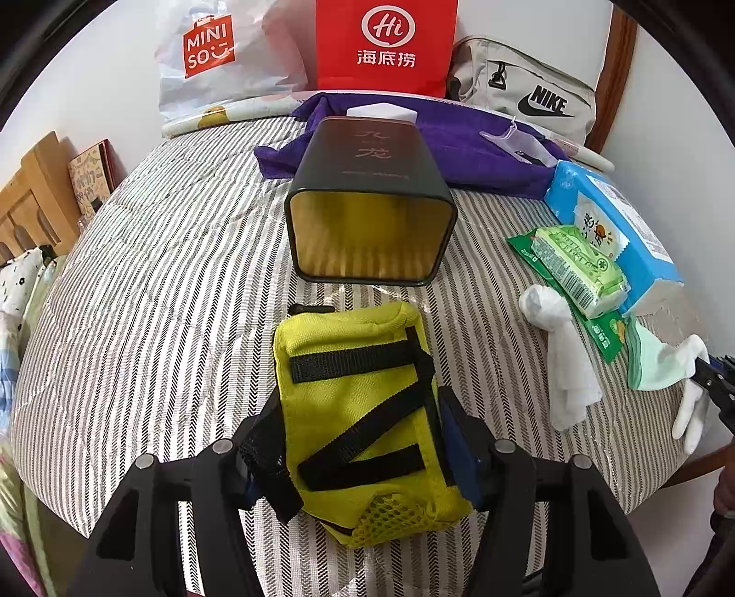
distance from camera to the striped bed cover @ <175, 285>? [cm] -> 15.5cm
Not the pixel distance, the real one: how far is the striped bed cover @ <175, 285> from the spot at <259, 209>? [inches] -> 3.5in
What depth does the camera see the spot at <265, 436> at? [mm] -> 83mm
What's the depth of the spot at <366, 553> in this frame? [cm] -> 8.9cm
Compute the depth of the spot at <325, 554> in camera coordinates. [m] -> 0.087m
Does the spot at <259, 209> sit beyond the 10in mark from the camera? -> no
